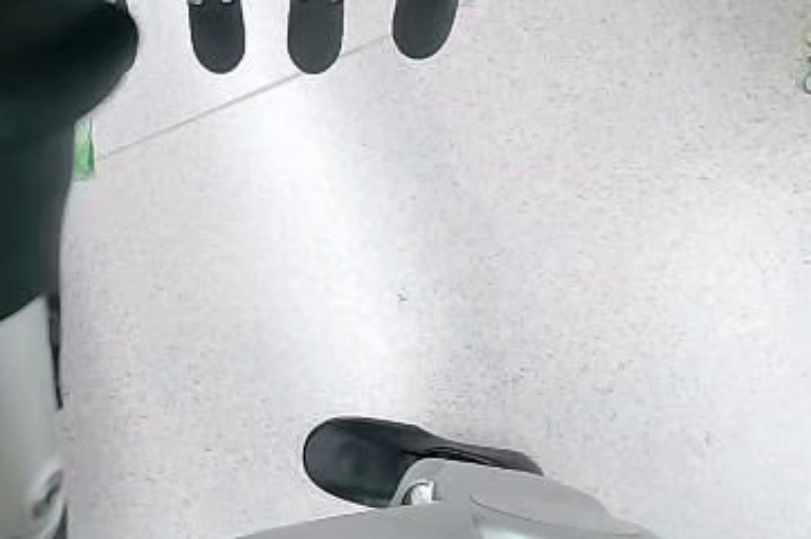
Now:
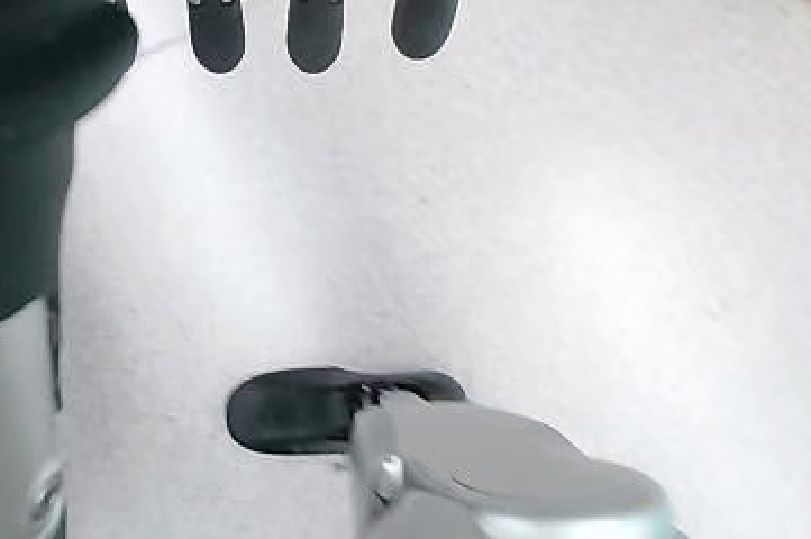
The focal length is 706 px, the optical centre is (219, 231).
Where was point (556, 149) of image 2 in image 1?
[543, 259]
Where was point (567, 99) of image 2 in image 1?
[560, 208]
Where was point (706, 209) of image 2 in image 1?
[701, 338]
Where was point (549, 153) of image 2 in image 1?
[535, 264]
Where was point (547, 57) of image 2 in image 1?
[542, 161]
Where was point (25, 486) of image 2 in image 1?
on the gripper
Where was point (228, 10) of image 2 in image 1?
on the gripper
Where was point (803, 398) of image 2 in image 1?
out of view
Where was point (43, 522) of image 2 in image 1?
on the gripper
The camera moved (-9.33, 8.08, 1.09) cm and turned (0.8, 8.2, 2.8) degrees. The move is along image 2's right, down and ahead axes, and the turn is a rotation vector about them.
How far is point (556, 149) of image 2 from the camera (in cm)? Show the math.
In image 1: (543, 259)
Lens distortion: small
Without the rotation = (543, 259) rotated by (-0.8, -8.2, -2.8) degrees = (429, 255)
Shift in x = 429 - 556 = -127 px
Pixels from centre = 429 - 219 = 210 px
Depth = (focal length * move right - pixels from centre * move ahead) / shift = (706 * (-9.33) - 210 * 1.09) / (-127) = (-6586.98 - 228.9) / (-127) = -6815.88 / (-127) = 53.7 cm
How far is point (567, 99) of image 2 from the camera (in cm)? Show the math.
In image 1: (560, 208)
Lens distortion: small
Without the rotation = (560, 208) rotated by (-0.8, -8.2, -2.8) degrees = (441, 206)
Shift in x = 441 - 567 = -126 px
Pixels from centre = 441 - 219 = 222 px
Depth = (focal length * move right - pixels from centre * move ahead) / shift = (706 * (-9.33) - 222 * 1.09) / (-126) = (-6586.98 - 241.98) / (-126) = -6828.96 / (-126) = 54.2 cm
